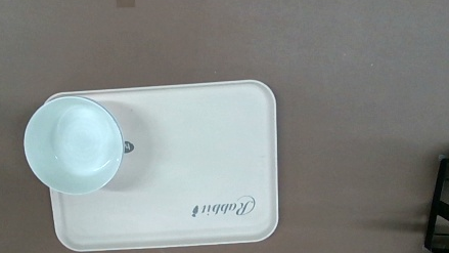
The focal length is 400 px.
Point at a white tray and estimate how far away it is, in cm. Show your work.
Position in the image: (195, 183)
Edges: (159, 86), (168, 245)
Span in the image = sqrt((168 - 159)**2 + (245 - 86)**2) = 159 px
Real span ~ 22.1 cm
Depth = focal length * real span / span in the image = 400 * 22.1 / 159 = 55.6 cm
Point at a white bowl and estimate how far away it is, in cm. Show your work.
Position in the image: (73, 135)
Edges: (25, 145), (123, 145)
Span in the image = 123 - 25 = 98 px
Real span ~ 11.9 cm
Depth = focal length * real span / span in the image = 400 * 11.9 / 98 = 48.6 cm
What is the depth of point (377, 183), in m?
0.538
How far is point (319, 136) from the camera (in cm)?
52.8
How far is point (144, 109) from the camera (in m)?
0.524
